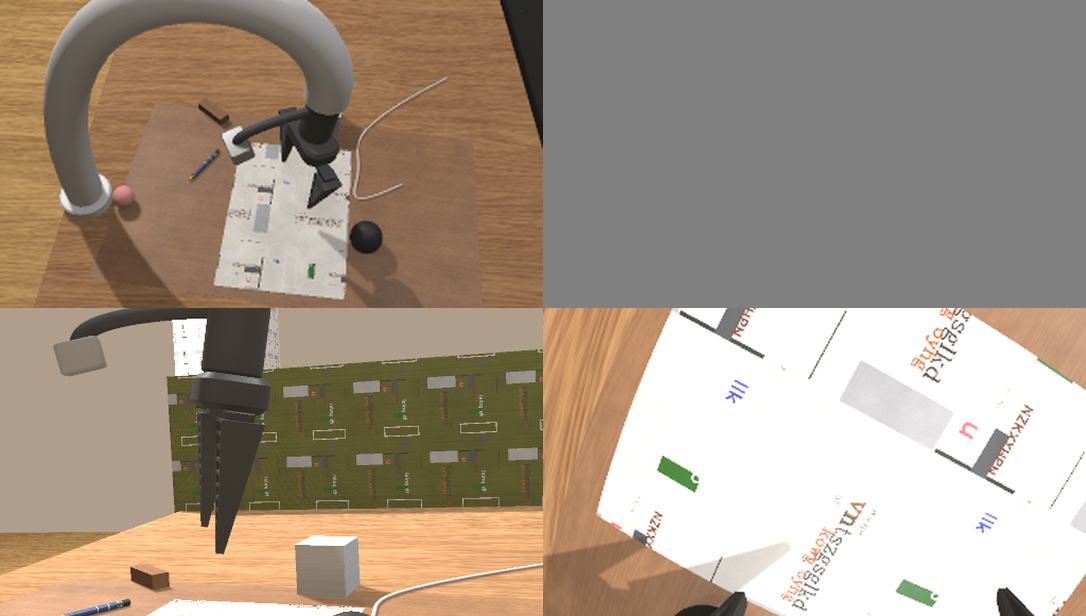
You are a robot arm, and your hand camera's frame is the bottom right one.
Point 1079,325 is at a depth of 20.4 cm.
Point 1079,325 and point 623,544 sit about 30.4 cm from each other.
The camera is separated from point 623,544 by 26.8 cm.
The distance between the lens and point 834,363 is 22.5 cm.
The z-distance from the camera to point 1073,352 is 20.9 cm.
Point 792,437 has a depth from the camera of 23.7 cm.
The estimated depth of point 741,446 from the camera is 24.2 cm.
The segment joining point 1073,352 and point 741,446 has a length of 19.1 cm.
